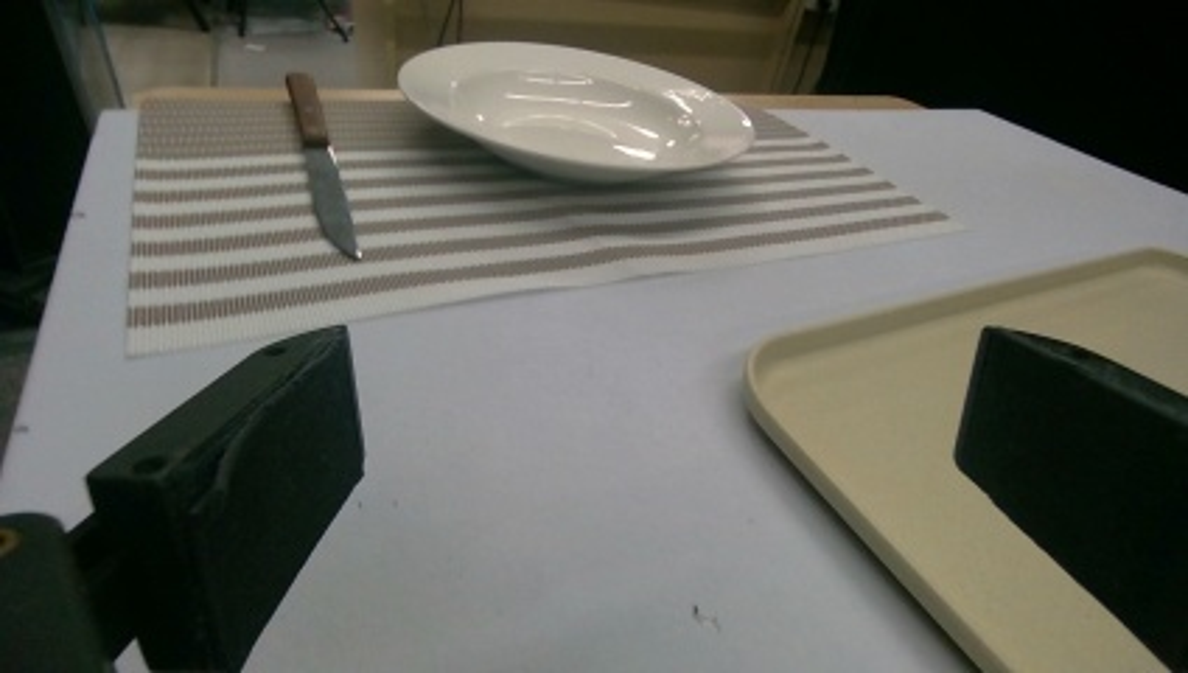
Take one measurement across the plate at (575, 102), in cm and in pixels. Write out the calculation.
Physical span ≈ 19.7 cm
Edge pixels: (400, 82), (750, 145)
Span in the image = √((750 - 400)² + (145 - 82)²) = 356 px
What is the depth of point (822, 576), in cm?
16.9
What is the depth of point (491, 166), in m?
0.35
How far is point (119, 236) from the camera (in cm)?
24.2
